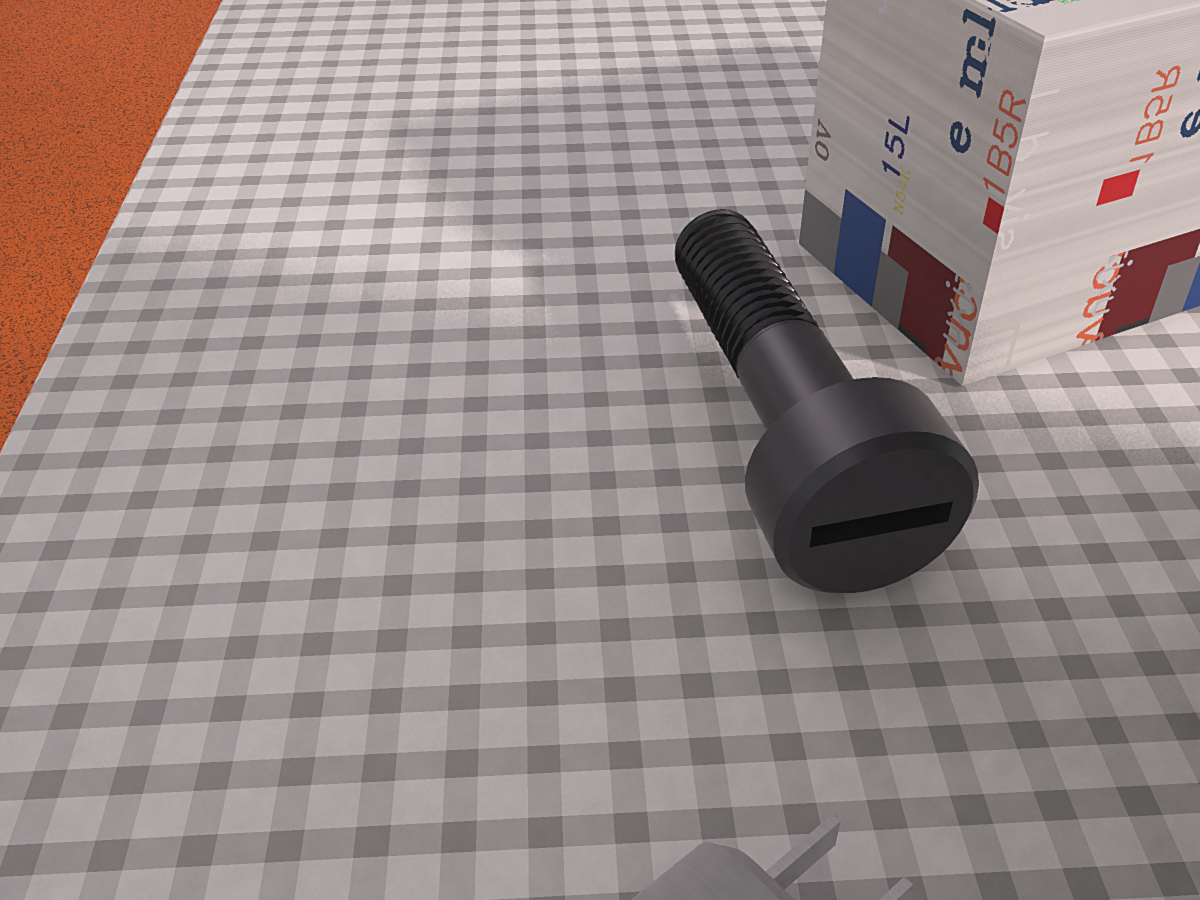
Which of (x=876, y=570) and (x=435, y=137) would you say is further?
(x=435, y=137)

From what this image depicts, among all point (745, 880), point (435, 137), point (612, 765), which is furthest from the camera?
point (435, 137)

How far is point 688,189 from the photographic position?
0.337 metres

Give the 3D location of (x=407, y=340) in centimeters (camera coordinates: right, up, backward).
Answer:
(-4.5, 2.6, -28.3)

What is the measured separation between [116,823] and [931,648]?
0.138 metres

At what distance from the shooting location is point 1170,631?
21.5cm

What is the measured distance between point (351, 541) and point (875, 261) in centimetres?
13.8

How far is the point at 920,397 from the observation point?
210mm

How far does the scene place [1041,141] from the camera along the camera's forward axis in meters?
0.231

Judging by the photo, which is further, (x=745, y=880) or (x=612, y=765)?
(x=612, y=765)

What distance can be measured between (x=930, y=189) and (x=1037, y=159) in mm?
28

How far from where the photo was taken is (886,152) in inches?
10.54

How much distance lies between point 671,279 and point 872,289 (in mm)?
49

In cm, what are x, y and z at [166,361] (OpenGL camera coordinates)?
(-10.0, 2.0, -27.8)

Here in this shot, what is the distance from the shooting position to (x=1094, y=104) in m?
0.232

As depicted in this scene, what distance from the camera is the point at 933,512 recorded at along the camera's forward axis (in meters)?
0.214

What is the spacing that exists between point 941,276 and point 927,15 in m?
0.054

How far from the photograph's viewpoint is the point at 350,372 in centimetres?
27.4

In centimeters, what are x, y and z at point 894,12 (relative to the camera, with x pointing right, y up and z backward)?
(6.1, 9.1, -25.1)

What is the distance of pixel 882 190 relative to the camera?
0.273 meters

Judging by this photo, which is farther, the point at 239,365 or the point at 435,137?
the point at 435,137

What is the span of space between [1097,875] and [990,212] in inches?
5.02

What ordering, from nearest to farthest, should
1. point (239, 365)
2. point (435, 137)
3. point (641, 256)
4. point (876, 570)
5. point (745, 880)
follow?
point (745, 880) → point (876, 570) → point (239, 365) → point (641, 256) → point (435, 137)
